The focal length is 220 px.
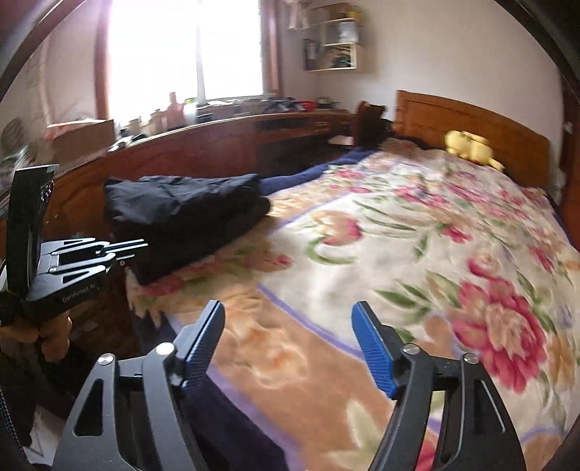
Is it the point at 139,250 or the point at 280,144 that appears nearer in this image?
the point at 139,250

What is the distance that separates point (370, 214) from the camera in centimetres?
57.3

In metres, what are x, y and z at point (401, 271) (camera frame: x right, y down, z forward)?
(0.208, 0.047, 0.384)

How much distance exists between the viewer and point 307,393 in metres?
0.213

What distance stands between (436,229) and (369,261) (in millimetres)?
263

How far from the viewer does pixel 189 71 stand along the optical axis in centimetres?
118.1

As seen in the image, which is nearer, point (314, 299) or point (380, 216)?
point (314, 299)

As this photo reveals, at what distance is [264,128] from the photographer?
4.253 feet

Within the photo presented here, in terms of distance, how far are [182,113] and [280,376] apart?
141.7cm

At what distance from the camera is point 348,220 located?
1.799 feet

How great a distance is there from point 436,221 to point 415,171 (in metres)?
0.568

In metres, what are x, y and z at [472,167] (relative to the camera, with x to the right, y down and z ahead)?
(1.193, -0.514, 1.032)

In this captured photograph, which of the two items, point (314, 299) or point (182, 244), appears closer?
point (314, 299)

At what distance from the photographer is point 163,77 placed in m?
1.084

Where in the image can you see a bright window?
[181, 50]

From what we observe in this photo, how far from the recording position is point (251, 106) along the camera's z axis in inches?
57.12

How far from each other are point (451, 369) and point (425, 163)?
1383 millimetres

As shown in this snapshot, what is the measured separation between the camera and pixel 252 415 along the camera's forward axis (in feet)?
0.622

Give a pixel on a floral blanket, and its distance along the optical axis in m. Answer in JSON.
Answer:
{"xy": [416, 253], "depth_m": 0.427}
